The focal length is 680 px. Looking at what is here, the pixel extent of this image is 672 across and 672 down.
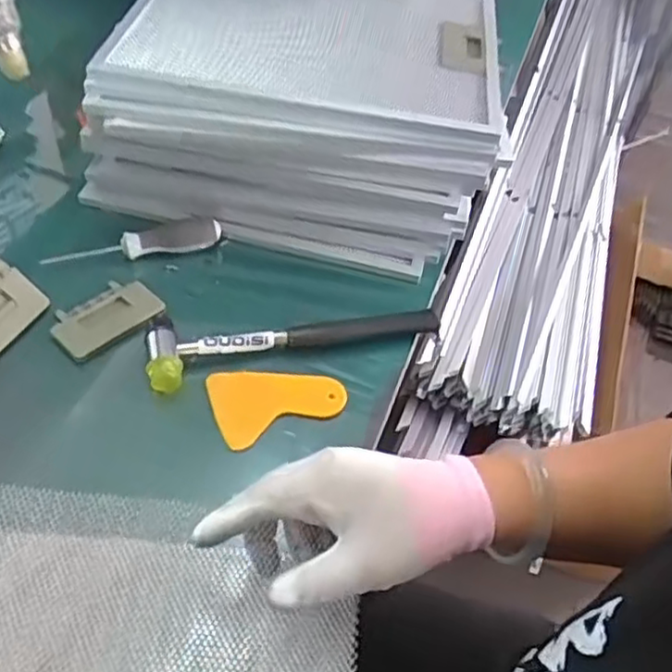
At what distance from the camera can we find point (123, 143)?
59.9 cm

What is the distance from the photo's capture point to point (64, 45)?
3.878ft

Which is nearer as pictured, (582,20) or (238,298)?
(238,298)

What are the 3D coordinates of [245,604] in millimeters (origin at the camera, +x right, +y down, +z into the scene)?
(-53, 159, 403)

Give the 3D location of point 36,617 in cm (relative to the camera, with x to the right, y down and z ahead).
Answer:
(-17.3, 16.2, 39.5)

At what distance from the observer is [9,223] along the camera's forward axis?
4.803ft

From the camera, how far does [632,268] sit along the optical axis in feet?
3.812

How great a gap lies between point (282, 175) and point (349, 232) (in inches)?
3.16

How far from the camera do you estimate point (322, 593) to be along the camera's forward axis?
37.2cm

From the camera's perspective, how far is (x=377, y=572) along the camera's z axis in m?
0.369

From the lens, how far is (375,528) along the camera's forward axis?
1.216ft

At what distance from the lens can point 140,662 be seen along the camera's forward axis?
0.394 meters

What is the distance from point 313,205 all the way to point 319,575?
0.345 meters

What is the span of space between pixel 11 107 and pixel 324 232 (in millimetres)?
934

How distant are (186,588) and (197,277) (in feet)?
1.148

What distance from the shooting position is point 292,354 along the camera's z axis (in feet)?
1.860

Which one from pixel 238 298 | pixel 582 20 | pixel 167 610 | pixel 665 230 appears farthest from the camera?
pixel 665 230

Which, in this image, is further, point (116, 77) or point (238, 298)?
point (238, 298)

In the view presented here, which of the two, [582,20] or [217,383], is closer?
[217,383]

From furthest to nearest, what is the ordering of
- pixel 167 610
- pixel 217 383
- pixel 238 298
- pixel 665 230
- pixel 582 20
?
pixel 665 230
pixel 582 20
pixel 238 298
pixel 217 383
pixel 167 610

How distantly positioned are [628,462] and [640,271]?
0.815m

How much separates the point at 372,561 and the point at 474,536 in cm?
5.9

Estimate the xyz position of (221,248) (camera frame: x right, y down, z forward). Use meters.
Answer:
(-0.109, -0.083, 0.647)
